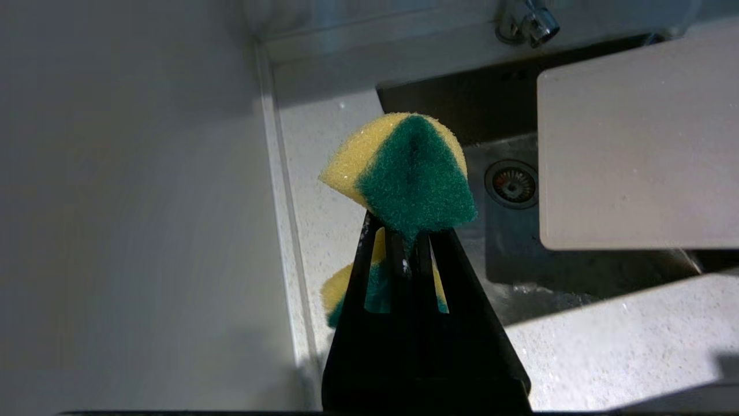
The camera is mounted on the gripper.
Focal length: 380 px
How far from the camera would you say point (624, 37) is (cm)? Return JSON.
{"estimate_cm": 64.9}
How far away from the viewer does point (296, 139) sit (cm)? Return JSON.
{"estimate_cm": 56.3}
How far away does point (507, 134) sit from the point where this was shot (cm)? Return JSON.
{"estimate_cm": 79.3}
